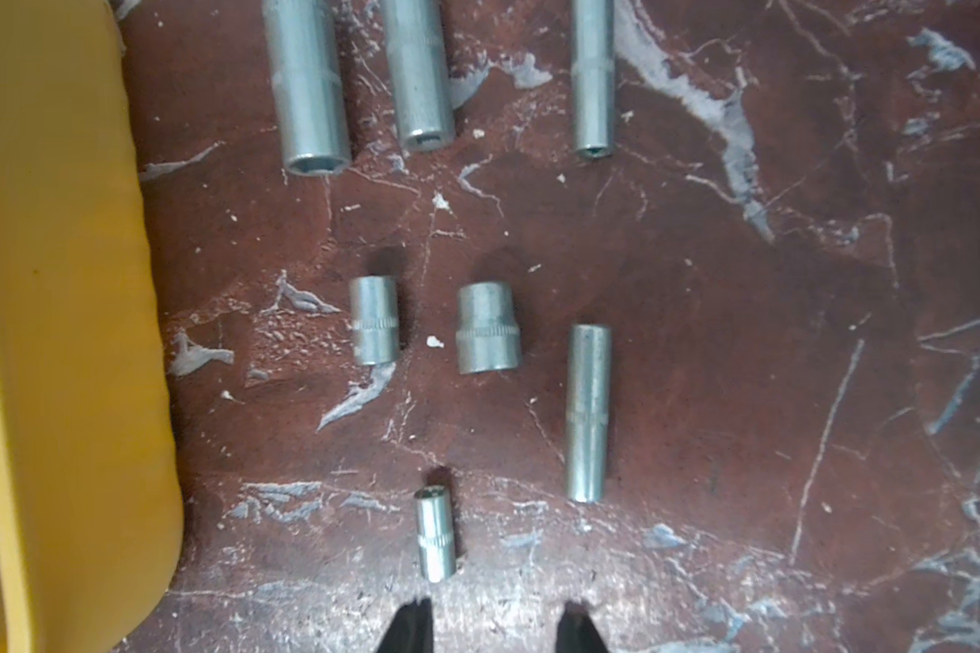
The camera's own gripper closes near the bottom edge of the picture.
side shift to align with the small silver socket @ x=376, y=309	3.4 cm left
claw tip to the slim socket @ x=587, y=418 distance	6.6 cm
the small silver socket @ x=376, y=309 forward distance from tips along the gripper's axis	8.1 cm
